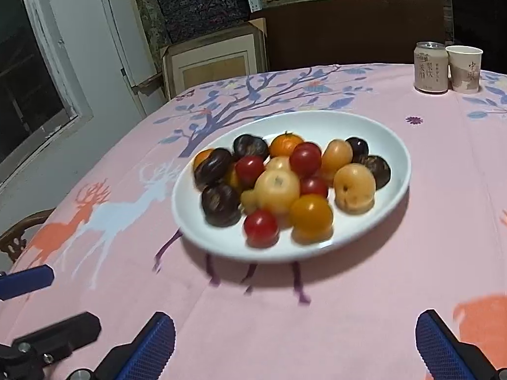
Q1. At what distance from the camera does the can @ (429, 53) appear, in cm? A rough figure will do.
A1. Its depth is about 42 cm.

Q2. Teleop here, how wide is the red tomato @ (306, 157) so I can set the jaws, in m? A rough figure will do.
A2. 0.03 m

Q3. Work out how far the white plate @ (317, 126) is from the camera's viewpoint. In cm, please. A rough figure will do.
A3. It's 39 cm away.

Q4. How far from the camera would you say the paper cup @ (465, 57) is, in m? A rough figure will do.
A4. Roughly 0.41 m from the viewpoint.

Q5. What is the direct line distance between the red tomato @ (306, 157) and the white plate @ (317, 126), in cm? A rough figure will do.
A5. My estimate is 13 cm.

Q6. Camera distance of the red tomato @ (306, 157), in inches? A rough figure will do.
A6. Approximately 11 in.

